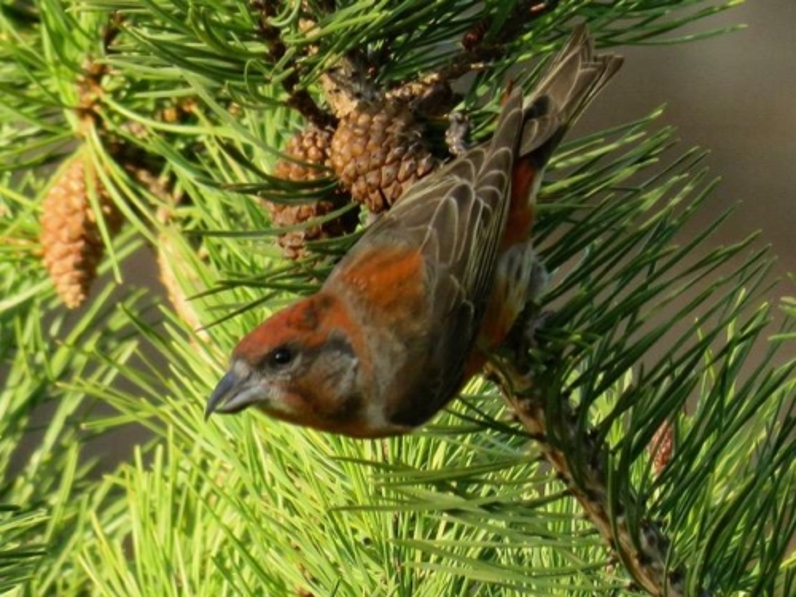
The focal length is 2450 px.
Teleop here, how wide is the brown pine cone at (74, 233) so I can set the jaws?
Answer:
0.9 inches
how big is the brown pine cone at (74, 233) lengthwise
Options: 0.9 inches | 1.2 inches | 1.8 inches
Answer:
1.8 inches
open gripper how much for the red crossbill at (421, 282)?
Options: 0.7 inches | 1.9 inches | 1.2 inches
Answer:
1.9 inches
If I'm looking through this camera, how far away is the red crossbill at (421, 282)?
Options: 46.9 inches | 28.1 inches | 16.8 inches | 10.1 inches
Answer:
28.1 inches
